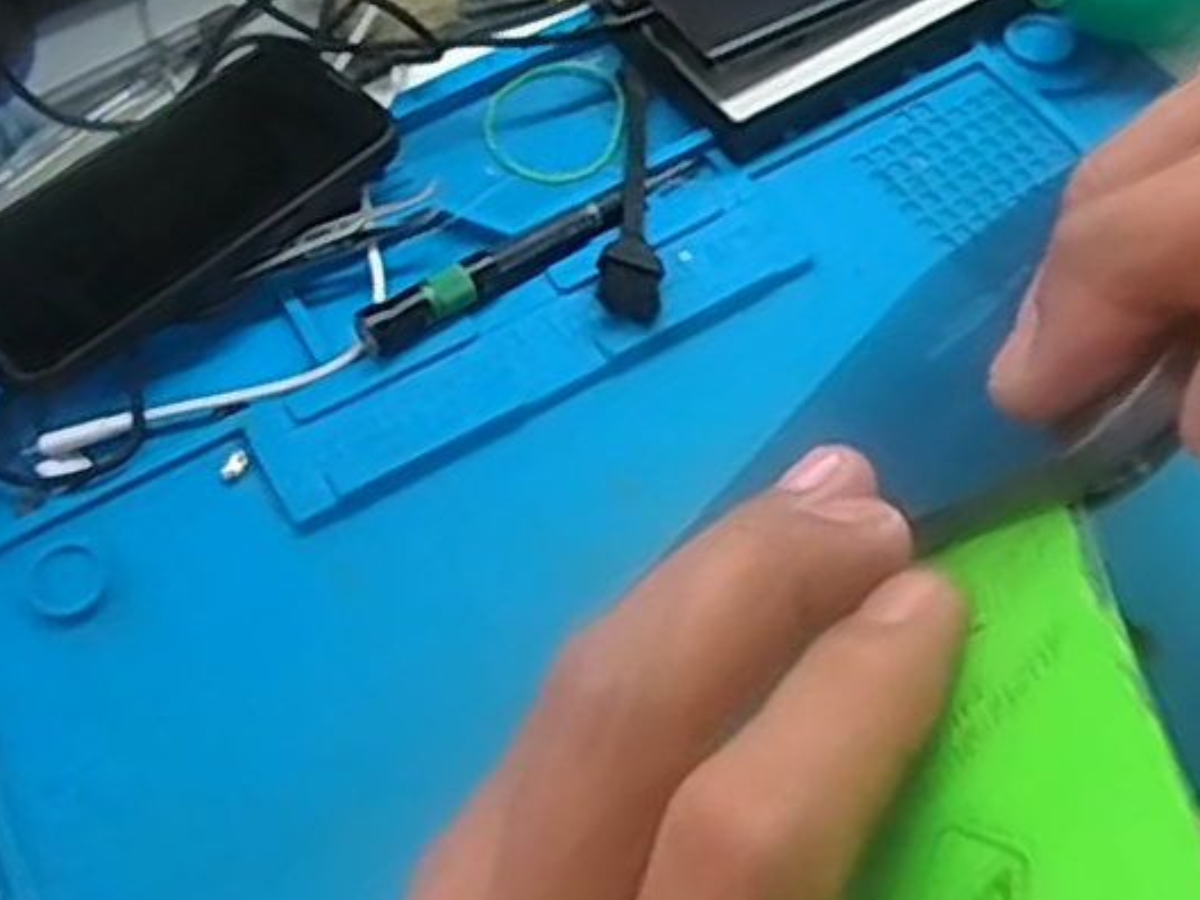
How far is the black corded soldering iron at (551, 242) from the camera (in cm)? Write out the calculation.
Edge pixels: (360, 341), (702, 158)
Actual size across the view ~ 12.6 cm
Apparent size = sqrt((702 - 360)**2 + (341 - 158)**2) = 388 px
Focal length ~ 1440 px
Depth = focal length * actual size / apparent size = 1440 * 12.6 / 388 = 46.8 cm
